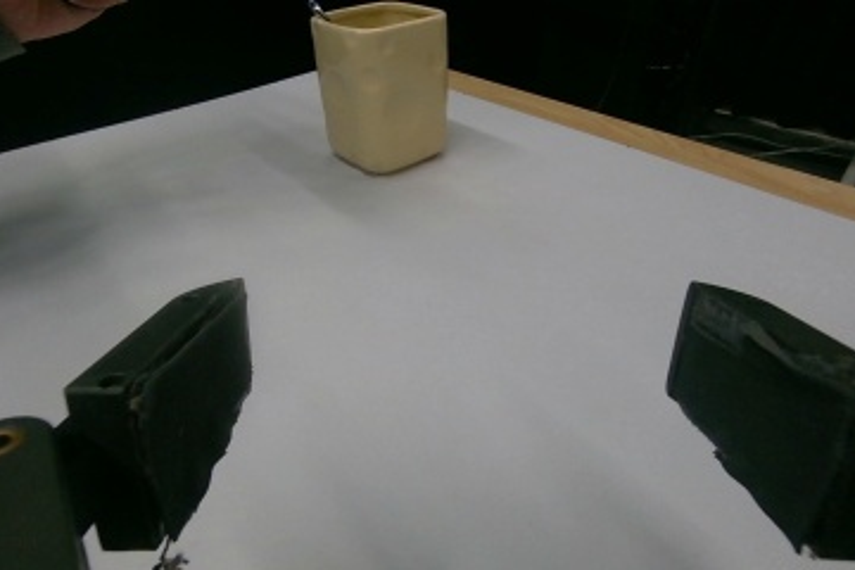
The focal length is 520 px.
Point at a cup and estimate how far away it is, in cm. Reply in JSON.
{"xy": [381, 39], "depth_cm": 34.6}
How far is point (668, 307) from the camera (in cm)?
27.9
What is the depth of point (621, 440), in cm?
21.6
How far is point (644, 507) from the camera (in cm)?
19.3
